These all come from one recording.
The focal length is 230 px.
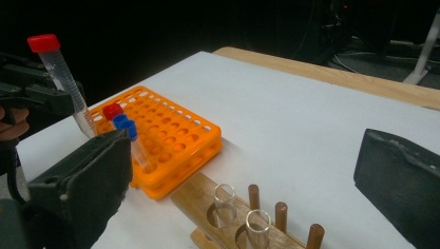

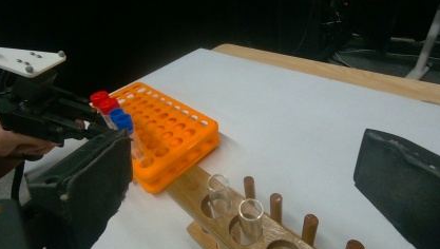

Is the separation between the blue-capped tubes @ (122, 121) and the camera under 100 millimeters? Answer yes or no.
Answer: no
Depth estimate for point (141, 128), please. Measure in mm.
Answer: around 337 millimeters
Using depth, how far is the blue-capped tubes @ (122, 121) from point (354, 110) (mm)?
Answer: around 333 millimeters
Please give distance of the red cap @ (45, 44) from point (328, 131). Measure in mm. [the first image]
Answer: around 353 millimeters
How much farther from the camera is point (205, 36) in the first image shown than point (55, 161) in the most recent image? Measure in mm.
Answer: 1025 millimeters
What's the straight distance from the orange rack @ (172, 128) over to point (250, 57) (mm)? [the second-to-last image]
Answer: around 382 millimeters
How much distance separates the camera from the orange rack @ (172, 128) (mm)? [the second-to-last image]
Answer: around 339 millimeters
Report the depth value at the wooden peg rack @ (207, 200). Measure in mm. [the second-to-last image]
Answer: around 184 millimeters
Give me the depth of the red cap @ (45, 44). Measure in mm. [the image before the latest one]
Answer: around 193 millimeters
